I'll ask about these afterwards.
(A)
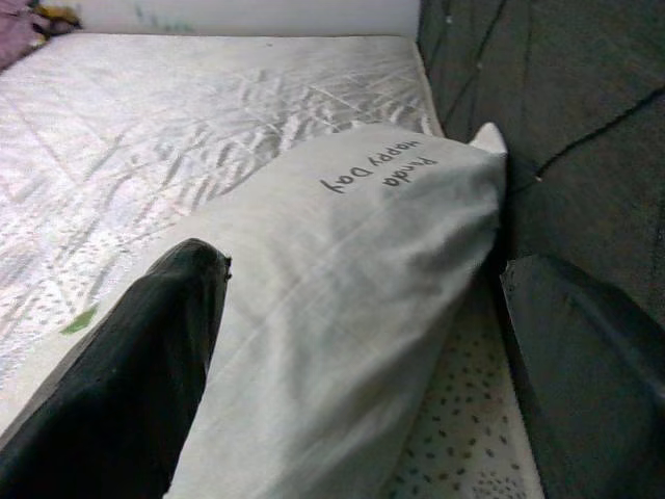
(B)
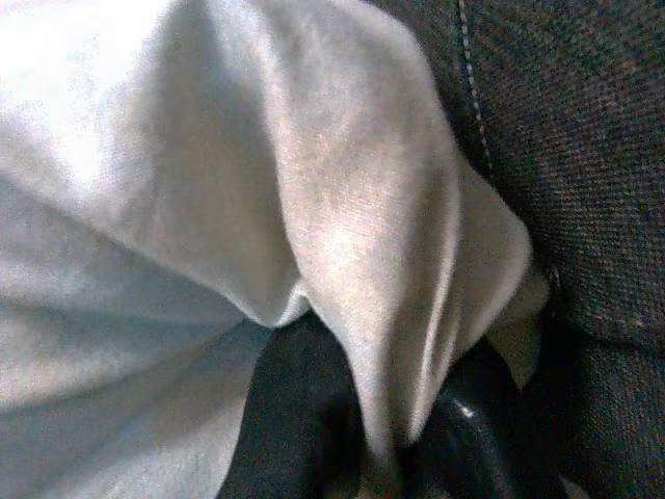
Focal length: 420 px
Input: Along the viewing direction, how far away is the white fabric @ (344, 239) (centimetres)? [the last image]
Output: Roughly 5.8 centimeters.
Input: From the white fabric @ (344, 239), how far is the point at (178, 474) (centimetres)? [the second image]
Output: Roughly 6.0 centimeters.
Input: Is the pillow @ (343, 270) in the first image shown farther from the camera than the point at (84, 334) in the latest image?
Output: Yes.
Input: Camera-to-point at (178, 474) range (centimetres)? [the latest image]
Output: Roughly 8.2 centimeters.
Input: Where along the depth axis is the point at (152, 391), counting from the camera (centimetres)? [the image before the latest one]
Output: Roughly 6.5 centimeters.
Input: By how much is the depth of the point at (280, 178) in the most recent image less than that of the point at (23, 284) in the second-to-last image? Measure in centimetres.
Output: 49.7 centimeters.
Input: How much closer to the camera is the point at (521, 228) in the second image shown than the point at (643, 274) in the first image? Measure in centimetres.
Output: 18.6 centimeters.
